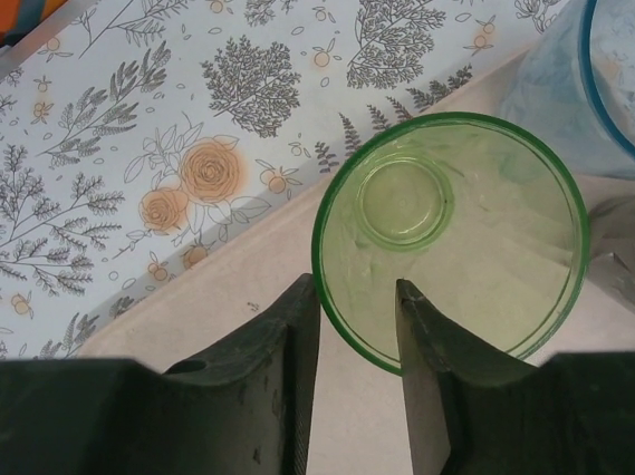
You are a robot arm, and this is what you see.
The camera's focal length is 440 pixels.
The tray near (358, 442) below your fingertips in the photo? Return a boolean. True
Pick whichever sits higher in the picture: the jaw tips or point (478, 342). The jaw tips
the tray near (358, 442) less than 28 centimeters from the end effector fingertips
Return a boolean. True
